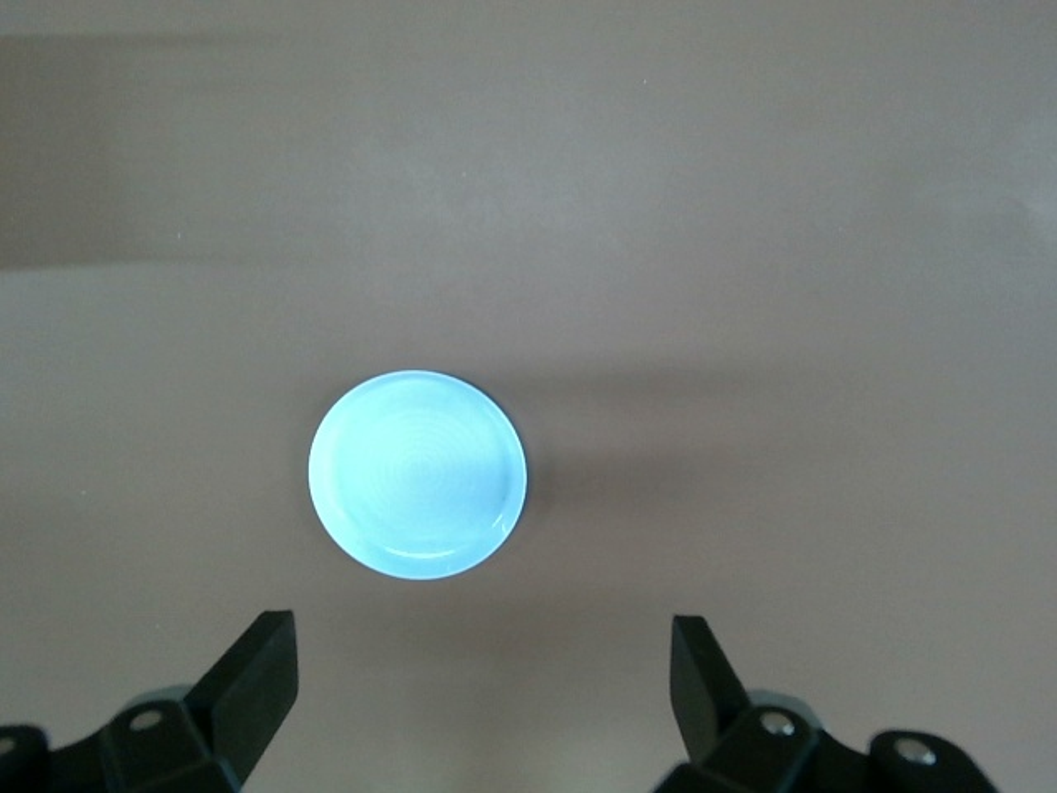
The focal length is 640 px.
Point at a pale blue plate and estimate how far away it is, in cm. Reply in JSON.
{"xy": [417, 461], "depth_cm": 55.7}
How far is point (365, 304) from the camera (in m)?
0.534
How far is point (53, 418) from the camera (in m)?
0.549
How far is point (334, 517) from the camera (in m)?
0.556
